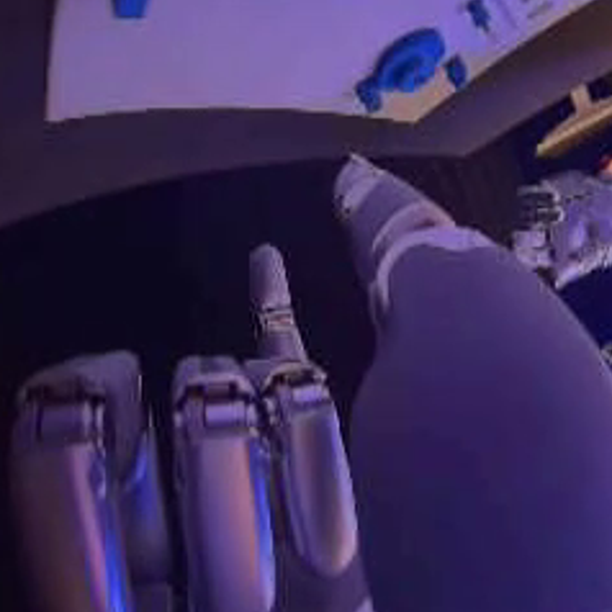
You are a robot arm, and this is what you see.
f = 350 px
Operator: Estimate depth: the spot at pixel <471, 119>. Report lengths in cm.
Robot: roughly 49.8 centimetres
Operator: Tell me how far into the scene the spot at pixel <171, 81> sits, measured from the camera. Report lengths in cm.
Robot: roughly 17.7 centimetres
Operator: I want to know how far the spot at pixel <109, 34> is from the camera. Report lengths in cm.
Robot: roughly 12.7 centimetres
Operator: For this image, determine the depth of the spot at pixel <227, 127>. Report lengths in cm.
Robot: roughly 25.9 centimetres
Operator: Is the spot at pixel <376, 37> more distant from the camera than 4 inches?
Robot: yep
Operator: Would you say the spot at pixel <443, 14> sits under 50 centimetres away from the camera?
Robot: yep
